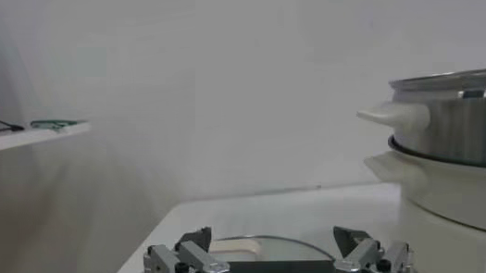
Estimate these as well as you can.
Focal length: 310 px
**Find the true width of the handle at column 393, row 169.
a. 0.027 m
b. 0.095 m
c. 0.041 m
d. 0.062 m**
a. 0.027 m

